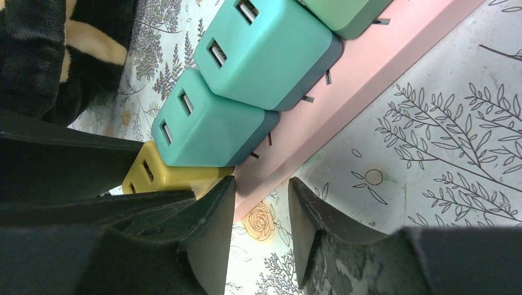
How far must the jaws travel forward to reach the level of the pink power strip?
14 millimetres
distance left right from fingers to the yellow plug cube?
53 millimetres to the left
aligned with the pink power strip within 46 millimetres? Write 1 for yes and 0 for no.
0
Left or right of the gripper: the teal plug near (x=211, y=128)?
left
